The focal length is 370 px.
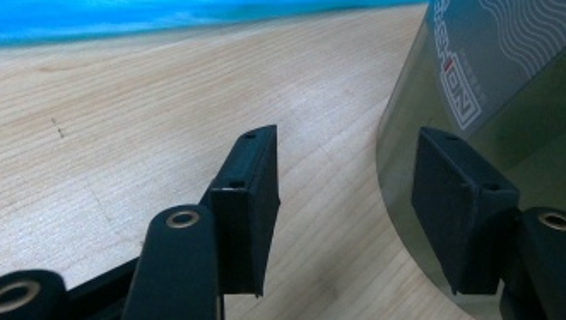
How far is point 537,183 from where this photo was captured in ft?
0.276

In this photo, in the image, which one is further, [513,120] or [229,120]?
[229,120]

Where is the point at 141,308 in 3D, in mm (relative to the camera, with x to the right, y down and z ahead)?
(-20, 21, 54)

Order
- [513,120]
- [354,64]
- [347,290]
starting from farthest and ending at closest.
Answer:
[354,64] → [347,290] → [513,120]

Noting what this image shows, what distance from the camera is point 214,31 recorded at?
0.213 m

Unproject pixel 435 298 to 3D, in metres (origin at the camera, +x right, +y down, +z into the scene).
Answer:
(0.067, 0.061, 0.160)

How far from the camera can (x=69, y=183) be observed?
16.7 cm

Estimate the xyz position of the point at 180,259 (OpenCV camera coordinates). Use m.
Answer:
(-0.017, 0.016, 0.063)

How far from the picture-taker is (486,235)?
7.2 centimetres

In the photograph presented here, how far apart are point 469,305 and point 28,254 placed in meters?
0.180

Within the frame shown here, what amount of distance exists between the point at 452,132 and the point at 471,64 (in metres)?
0.023

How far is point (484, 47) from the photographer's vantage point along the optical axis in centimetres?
10.1

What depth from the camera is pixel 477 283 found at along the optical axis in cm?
7.7

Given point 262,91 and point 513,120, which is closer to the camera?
point 513,120

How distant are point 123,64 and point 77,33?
0.032 metres

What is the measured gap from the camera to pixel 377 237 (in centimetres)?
16.9

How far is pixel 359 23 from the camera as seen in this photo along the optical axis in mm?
228

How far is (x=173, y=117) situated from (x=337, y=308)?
0.384 ft

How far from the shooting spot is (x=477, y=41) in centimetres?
10.2

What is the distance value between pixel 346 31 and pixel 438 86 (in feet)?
0.414

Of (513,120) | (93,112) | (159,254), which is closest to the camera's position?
(159,254)

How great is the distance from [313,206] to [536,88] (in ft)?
0.347
